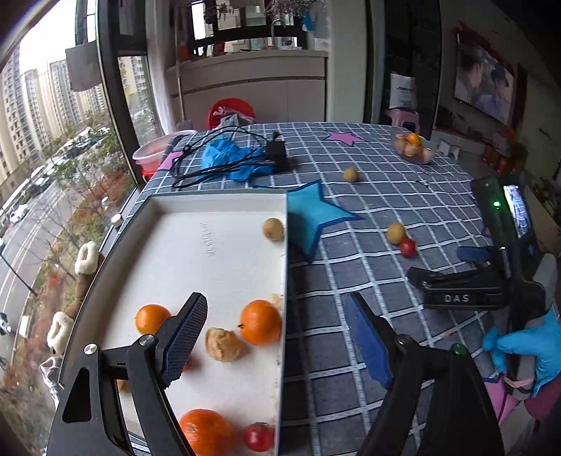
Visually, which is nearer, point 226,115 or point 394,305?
point 394,305

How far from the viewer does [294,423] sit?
0.399 feet

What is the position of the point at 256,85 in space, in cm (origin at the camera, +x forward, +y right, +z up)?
(123.3, -13.5, 108.7)

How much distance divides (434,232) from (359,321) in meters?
0.253

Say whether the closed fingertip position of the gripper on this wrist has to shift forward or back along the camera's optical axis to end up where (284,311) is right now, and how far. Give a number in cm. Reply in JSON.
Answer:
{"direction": "forward", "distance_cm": 2.8}

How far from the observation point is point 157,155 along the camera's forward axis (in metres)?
0.885

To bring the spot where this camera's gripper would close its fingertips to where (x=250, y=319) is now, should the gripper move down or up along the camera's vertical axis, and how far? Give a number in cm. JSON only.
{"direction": "down", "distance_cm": 2.5}

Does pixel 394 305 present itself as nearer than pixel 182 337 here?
No

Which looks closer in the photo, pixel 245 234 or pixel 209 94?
pixel 245 234

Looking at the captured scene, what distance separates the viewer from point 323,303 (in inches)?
7.76

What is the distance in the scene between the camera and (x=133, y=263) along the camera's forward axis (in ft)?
0.764

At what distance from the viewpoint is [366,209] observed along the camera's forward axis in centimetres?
29.0

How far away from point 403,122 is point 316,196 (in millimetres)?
1703

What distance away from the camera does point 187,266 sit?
22.9cm

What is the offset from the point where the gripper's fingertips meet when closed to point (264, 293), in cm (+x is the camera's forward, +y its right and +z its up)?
(7.4, -1.0, -1.8)

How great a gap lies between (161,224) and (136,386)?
0.274 metres

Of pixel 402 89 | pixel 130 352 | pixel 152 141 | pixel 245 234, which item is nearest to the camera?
pixel 130 352

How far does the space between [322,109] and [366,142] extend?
120.3 cm

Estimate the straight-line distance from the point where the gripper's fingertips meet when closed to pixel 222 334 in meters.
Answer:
0.060

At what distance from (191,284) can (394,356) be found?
0.655 feet

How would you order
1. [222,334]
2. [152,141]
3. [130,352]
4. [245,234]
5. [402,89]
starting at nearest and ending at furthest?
[130,352] < [222,334] < [245,234] < [152,141] < [402,89]

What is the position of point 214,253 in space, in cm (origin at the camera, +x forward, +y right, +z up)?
(24.2, -7.0, -1.6)

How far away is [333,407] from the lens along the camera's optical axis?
0.128 metres

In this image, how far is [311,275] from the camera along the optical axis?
0.721ft

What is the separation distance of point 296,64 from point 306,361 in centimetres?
166.0

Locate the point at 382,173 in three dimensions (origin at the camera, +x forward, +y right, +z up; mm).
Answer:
(363, 206, 126)

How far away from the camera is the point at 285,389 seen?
0.467ft
